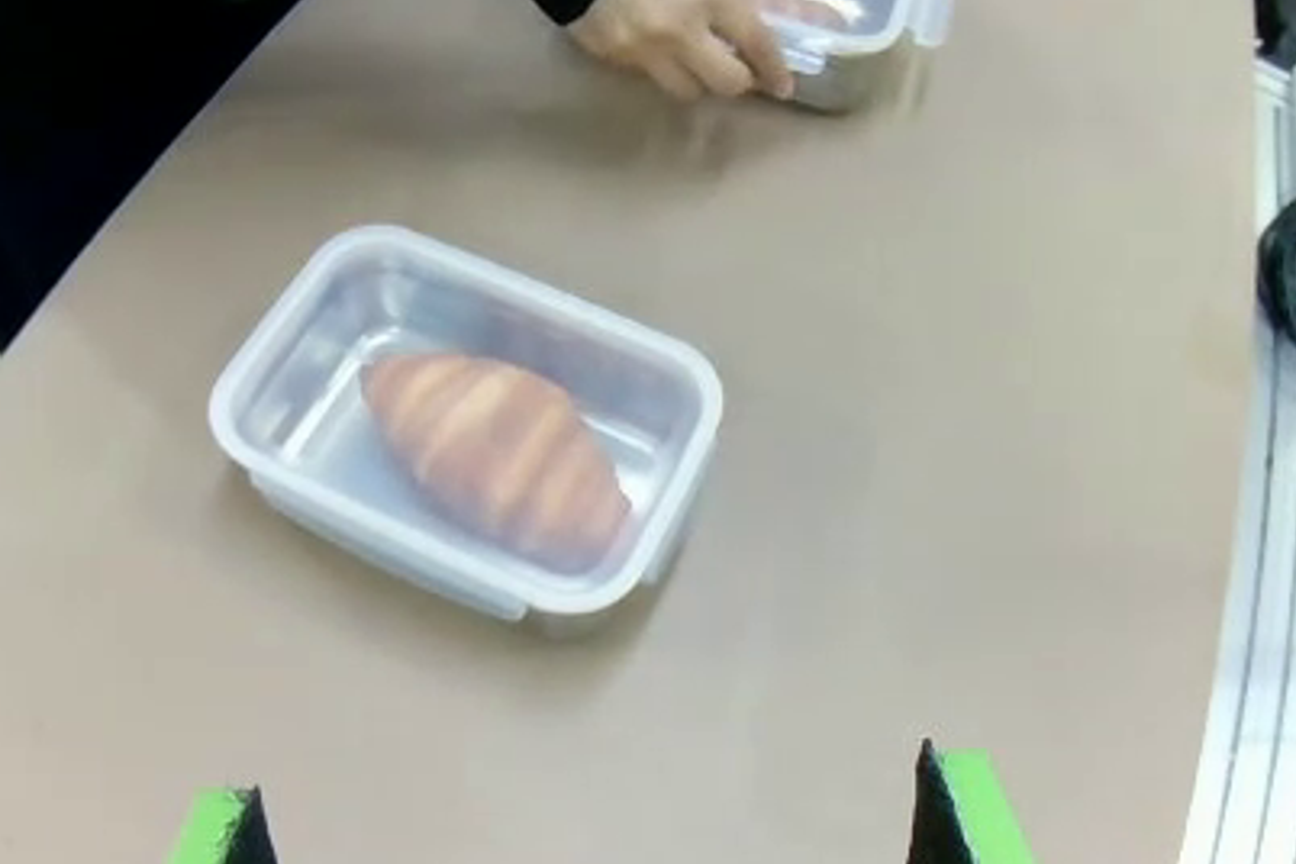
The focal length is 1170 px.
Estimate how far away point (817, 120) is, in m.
0.64
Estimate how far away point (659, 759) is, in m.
0.46
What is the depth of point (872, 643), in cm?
48.5
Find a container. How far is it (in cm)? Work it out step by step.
Pixel: (385, 291)
Opposite edges: (249, 338), (683, 519)
Apparent span = sqrt((683 - 249)**2 + (519 - 338)**2) = 470 px
Actual span ~ 19.8 cm
Distance from the camera = focal length * actual span / apparent span = 1170 * 19.8 / 470 = 49.3 cm
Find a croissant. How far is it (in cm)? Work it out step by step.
Pixel: (498, 446)
Opposite edges: (457, 519), (531, 372)
Apparent span = sqrt((531 - 457)**2 + (519 - 372)**2) = 165 px
Actual span ~ 7.1 cm
Distance from the camera = focal length * actual span / apparent span = 1170 * 7.1 / 165 = 50.3 cm
